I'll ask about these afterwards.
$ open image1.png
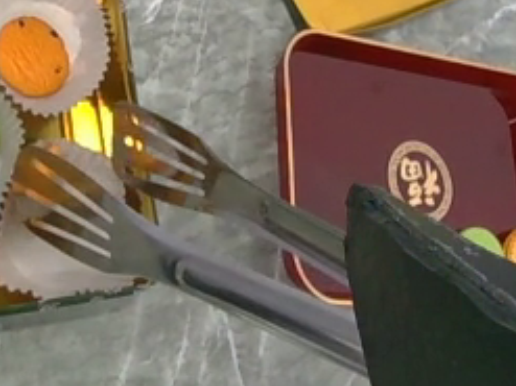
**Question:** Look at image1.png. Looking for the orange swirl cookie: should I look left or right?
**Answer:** left

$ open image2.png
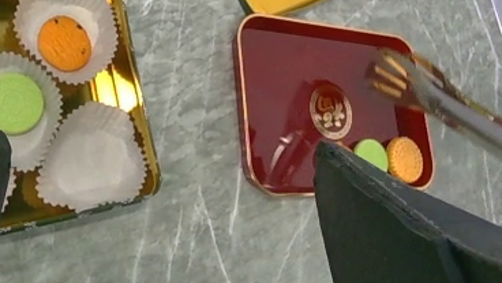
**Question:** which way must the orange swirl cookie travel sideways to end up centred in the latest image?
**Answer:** right

